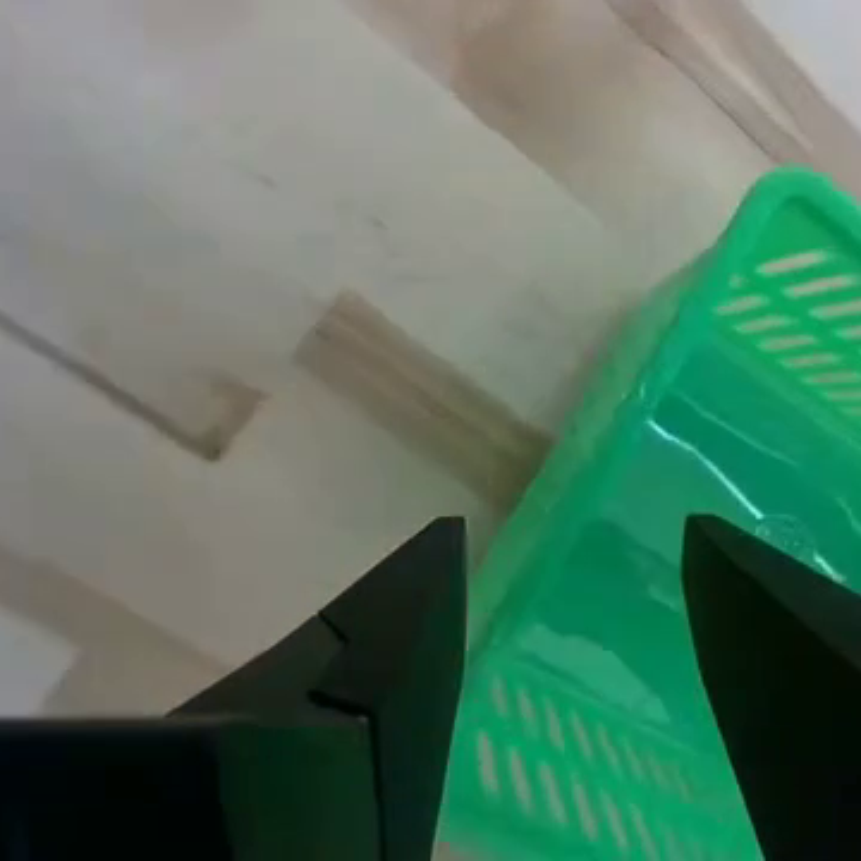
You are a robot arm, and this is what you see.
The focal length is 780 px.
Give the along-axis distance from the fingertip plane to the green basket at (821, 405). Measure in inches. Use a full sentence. The approach depth from the fingertips to the green basket is about 3.1 in.
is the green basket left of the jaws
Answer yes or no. No
